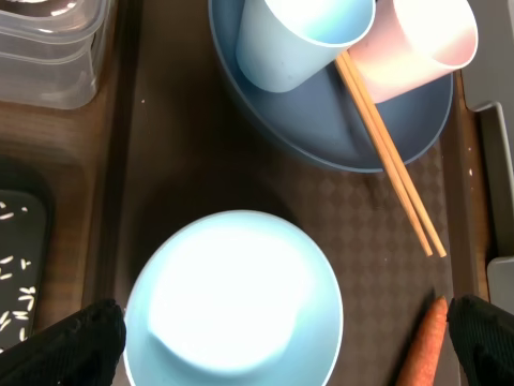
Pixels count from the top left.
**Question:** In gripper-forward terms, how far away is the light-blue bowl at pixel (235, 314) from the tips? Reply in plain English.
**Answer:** Approx. 9.6 centimetres.

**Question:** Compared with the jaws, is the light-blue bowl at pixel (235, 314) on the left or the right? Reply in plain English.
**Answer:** That's left.

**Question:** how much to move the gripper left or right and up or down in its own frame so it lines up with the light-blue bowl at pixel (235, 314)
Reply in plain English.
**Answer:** The gripper should go 3.1 centimetres left and 9.6 centimetres down.

